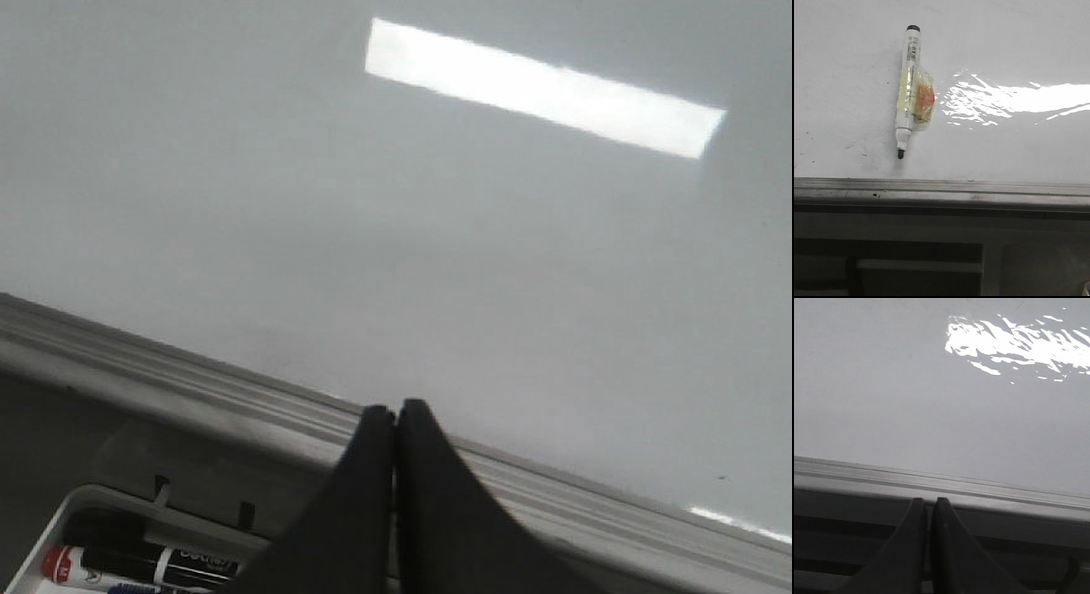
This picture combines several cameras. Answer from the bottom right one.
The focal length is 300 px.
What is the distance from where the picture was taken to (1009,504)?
203 mm

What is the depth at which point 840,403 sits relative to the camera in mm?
195

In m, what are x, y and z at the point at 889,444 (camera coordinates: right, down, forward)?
(-0.034, -0.001, 0.198)

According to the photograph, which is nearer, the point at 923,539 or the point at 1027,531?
the point at 923,539

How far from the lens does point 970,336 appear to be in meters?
0.214

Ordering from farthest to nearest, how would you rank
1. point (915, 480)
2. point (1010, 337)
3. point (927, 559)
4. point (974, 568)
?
point (1010, 337) > point (915, 480) > point (927, 559) > point (974, 568)

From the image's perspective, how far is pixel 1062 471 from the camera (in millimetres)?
214

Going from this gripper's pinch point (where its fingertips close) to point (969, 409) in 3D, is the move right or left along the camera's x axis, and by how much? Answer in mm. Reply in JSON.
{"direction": "right", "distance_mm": 24}

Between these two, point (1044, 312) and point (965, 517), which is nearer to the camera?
point (965, 517)

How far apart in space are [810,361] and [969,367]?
0.106 m

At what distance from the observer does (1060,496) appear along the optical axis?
0.211 meters

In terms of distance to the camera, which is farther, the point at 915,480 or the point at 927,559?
the point at 915,480

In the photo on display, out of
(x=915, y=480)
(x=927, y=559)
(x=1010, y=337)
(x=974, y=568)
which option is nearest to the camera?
(x=974, y=568)

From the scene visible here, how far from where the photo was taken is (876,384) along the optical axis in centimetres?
20.1

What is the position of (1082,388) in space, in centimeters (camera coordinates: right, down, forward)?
(10.1, -4.1, 22.2)

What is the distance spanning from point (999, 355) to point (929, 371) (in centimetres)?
5.2

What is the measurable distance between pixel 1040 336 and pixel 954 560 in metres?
0.193

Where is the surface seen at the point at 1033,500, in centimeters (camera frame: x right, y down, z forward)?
(6.1, 3.6, 20.7)

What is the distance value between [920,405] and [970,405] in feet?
0.113

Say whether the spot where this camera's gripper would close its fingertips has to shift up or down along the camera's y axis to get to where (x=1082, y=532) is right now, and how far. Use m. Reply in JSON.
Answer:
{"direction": "down", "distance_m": 0.030}

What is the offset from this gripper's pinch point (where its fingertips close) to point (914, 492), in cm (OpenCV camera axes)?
(-1.3, 0.1, 7.7)

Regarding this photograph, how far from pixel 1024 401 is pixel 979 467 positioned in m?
0.056

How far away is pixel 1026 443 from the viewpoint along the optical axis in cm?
21.2

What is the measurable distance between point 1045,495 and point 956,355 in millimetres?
113

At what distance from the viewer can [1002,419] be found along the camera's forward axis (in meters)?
0.211

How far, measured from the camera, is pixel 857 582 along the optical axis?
6.4cm

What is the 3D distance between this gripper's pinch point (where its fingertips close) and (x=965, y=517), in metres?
0.088
